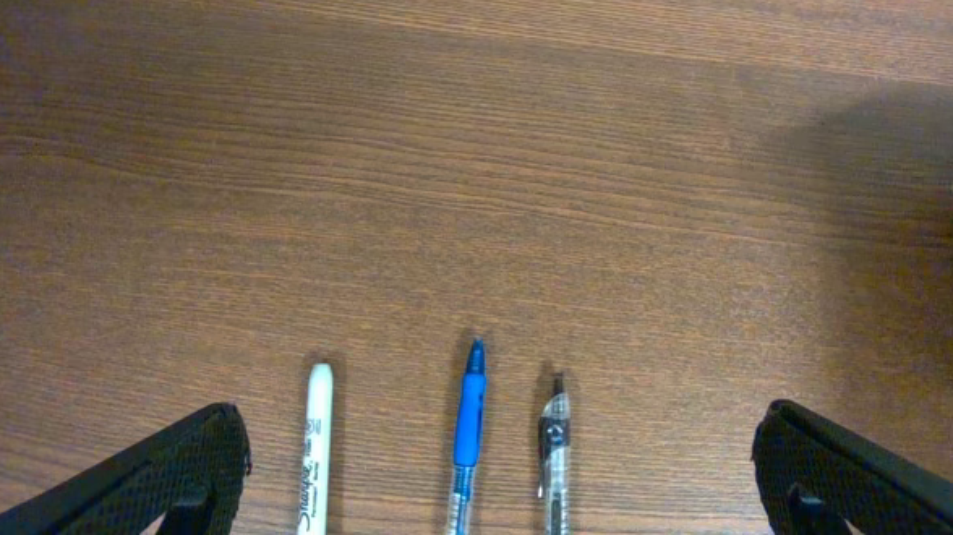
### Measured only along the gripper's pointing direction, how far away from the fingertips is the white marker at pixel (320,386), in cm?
11.9 cm more.

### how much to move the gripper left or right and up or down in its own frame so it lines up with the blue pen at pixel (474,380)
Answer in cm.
The gripper should go 1.6 cm left and 9.3 cm down.

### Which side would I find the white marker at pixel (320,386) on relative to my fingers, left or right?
It's left for the white marker at pixel (320,386).

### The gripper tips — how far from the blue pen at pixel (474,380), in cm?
15.4 cm in a straight line.

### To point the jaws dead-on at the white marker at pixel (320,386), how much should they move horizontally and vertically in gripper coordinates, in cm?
Move 8.8 cm left and 9.5 cm down.

